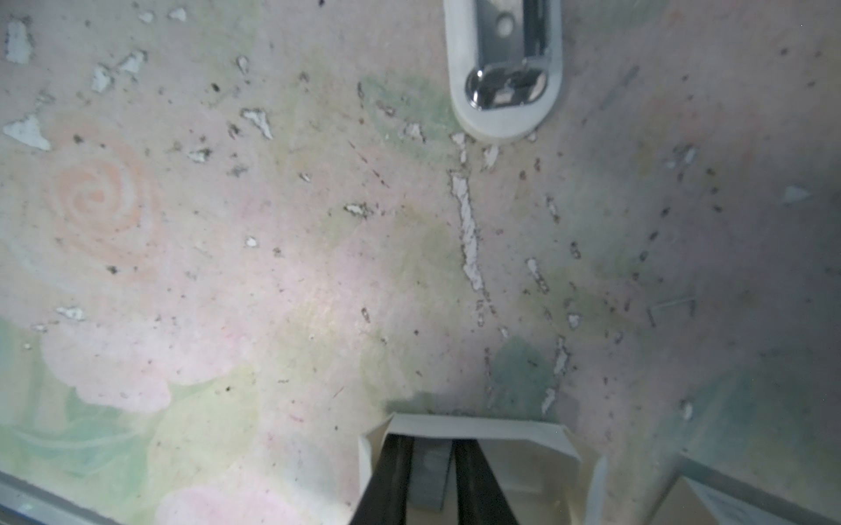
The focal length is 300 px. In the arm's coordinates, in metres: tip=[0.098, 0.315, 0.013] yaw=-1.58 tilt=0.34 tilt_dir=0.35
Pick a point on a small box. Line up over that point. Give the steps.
Small box: at (693, 504)
Spot straight below the gripper: (424, 443)
Error right in the picture ≈ 0.079 m
Error up in the picture ≈ -0.010 m
Picture right, in the arm's axes = (cos(yaw), sin(yaw)) = (cos(-1.58), sin(-1.58)) = (-0.009, -1.000)
Picture up, in the arm's axes = (-sin(yaw), cos(yaw)) = (1.000, -0.009)
Move = error right · picture right + error up · picture up = 0.079 · (-0.009, -1.000) + (-0.010) · (1.000, -0.009) = (-0.011, -0.079) m
Goal = tip + move = (0.098, 0.315) + (-0.011, -0.079) = (0.087, 0.236) m
Distance to move = √((-0.011)² + (-0.079)²) = 0.080 m
Lined up before moving (within 0.02 m)? 0.080 ≥ 0.02, so no
